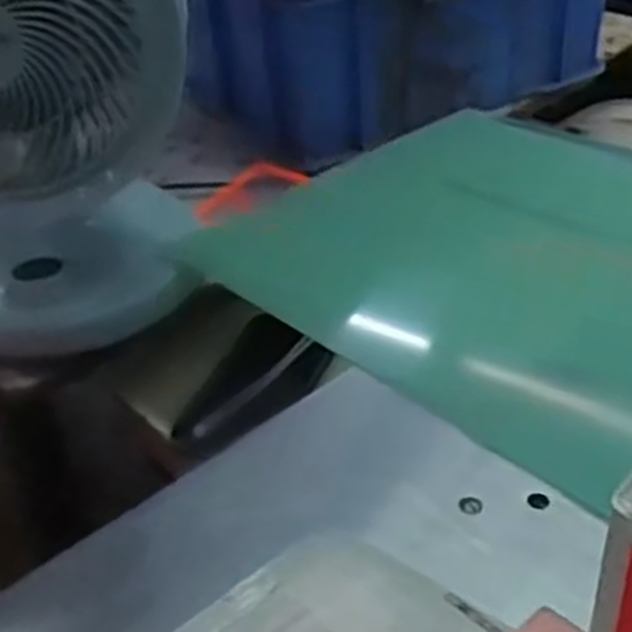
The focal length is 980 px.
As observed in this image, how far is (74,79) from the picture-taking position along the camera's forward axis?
1.817ft

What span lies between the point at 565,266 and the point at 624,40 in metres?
0.431

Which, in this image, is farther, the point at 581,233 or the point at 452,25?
the point at 452,25

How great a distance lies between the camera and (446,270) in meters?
0.676

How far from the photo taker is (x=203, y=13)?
853mm

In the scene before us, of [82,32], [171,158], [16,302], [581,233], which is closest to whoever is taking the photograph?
[82,32]

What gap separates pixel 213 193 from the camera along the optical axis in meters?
0.777

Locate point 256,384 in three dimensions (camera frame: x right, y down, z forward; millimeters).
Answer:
(-41, 47, 671)

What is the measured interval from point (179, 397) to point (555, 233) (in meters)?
0.286

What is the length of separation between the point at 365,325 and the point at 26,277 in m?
0.223

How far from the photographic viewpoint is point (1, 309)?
2.007 ft

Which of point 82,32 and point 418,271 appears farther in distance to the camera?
point 418,271

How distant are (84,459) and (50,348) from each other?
10.80 inches

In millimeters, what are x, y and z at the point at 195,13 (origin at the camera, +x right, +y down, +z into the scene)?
(-106, -266, 853)

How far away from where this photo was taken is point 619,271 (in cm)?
66.9

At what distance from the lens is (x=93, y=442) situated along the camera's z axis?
0.867 m

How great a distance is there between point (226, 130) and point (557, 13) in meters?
0.310

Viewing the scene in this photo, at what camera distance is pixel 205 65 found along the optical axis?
34.47 inches

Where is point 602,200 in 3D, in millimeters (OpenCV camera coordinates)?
(194, -79, 676)

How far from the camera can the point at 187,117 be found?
89.7 cm

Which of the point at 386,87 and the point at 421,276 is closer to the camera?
the point at 421,276

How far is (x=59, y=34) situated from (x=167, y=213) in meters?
0.190

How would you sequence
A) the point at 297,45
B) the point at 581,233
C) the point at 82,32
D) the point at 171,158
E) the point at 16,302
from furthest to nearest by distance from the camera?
the point at 171,158 → the point at 297,45 → the point at 581,233 → the point at 16,302 → the point at 82,32
